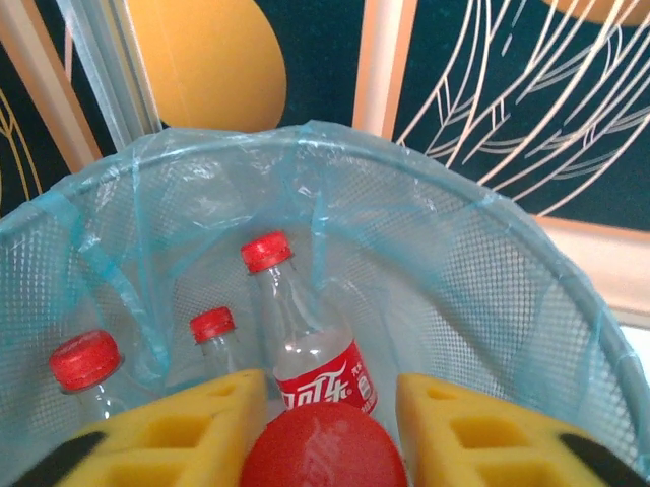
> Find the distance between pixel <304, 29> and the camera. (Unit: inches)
13.8 in
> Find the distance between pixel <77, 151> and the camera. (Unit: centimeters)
38.6 cm
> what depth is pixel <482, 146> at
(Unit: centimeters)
39.8 cm
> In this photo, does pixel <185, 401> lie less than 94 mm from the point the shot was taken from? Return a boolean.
true
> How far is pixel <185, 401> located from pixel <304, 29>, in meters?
0.352 m
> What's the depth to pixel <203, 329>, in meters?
0.240 m
